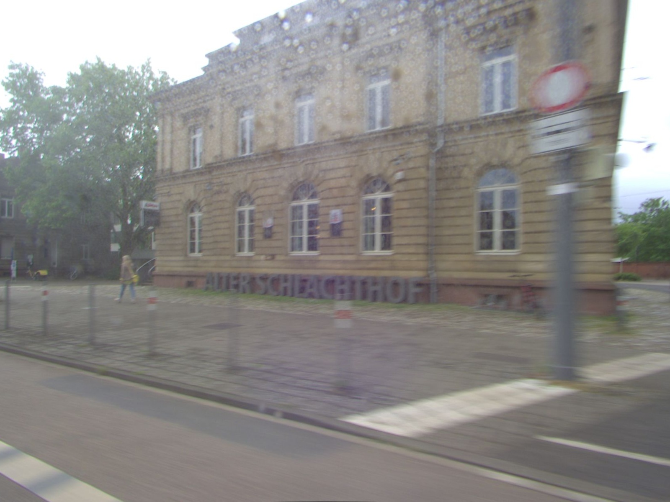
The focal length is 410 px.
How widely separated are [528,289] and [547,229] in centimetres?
234

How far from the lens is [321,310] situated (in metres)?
12.5

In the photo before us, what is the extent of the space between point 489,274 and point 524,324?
3.16m

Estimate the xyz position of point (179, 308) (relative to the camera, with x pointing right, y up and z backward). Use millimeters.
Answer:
(-4982, -1766, -13013)

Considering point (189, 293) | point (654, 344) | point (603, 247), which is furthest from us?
point (189, 293)

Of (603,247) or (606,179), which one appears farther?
(603,247)

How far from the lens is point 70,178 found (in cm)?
3469

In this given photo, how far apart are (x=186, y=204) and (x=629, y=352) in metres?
19.6

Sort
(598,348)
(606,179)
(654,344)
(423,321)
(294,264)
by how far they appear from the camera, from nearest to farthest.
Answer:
(606,179) → (598,348) → (654,344) → (423,321) → (294,264)

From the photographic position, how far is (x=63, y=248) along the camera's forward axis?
1702 inches

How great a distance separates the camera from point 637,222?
52.0m

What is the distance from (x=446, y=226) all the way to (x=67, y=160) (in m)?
33.8

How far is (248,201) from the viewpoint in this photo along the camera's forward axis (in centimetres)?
1882

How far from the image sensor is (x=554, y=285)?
12229mm

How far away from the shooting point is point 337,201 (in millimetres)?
15810

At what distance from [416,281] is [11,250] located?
43163 millimetres

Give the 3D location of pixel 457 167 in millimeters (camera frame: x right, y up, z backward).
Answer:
(4115, 2699, -13972)

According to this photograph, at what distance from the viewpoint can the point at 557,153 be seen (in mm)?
5251

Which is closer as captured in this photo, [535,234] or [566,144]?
[566,144]

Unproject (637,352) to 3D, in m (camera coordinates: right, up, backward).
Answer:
(5.35, -1.73, -7.41)

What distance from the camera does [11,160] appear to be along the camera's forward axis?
42.2m

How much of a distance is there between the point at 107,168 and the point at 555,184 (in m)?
37.1

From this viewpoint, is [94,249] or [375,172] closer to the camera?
[375,172]
